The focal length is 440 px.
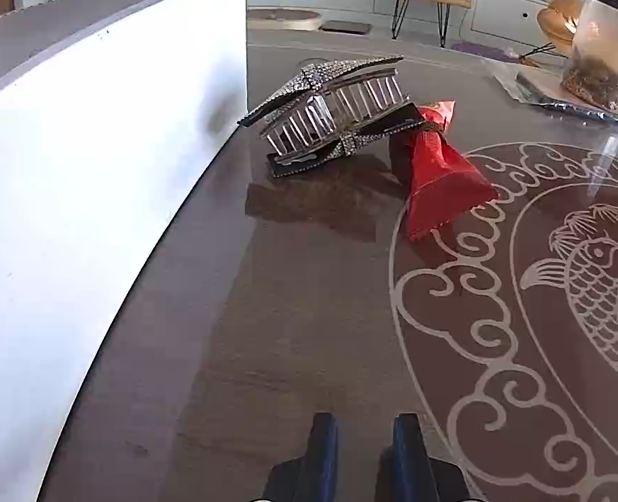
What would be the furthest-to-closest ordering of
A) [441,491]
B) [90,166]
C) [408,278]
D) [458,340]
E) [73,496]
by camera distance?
1. [408,278]
2. [458,340]
3. [90,166]
4. [73,496]
5. [441,491]

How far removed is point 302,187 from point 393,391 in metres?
0.12

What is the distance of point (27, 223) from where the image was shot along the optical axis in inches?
4.06

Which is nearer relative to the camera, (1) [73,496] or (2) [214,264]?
(1) [73,496]

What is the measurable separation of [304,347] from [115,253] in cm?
8.0

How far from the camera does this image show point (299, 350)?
0.488 feet

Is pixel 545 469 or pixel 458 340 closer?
pixel 545 469

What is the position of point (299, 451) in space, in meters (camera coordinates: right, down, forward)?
(-0.004, 0.059, 0.121)

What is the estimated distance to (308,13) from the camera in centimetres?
239.1

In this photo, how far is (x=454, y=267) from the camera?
0.18 metres

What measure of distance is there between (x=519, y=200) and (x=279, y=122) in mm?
135

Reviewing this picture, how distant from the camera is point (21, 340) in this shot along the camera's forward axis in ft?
0.34

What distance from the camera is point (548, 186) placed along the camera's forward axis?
0.769 feet

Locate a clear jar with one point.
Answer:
(614, 49)

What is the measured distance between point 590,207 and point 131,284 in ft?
0.81

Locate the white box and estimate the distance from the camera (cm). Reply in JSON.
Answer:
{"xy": [16, 223], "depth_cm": 9.9}

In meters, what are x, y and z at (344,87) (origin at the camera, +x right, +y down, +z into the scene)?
(0.016, -0.083, 0.209)

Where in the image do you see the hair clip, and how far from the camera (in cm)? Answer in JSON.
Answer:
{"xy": [331, 113], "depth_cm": 21.5}

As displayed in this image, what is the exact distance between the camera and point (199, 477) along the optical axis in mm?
114

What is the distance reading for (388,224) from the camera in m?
0.20

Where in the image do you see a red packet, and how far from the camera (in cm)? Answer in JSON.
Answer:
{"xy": [441, 173], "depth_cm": 18.3}
